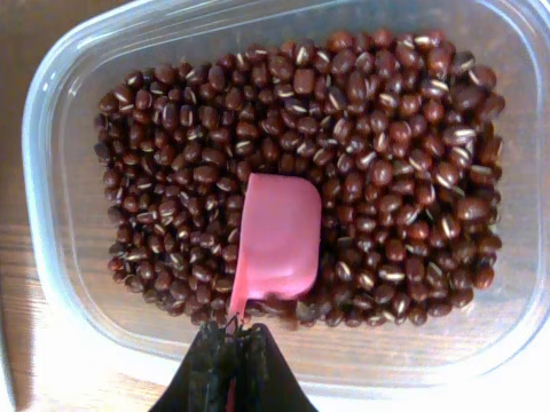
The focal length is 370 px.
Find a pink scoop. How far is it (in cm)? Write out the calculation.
Location: (282, 210)
Edge pixels: (272, 293), (289, 177)
Span in pixels = sqrt((289 - 272)^2 + (293 - 177)^2) = 117 px
Real span ≈ 3.6 cm
Distance = focal length * real span / span in pixels = 370 * 3.6 / 117 = 11.4 cm
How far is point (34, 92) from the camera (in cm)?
12.4
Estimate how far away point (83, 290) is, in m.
0.137
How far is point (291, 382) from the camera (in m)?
0.063
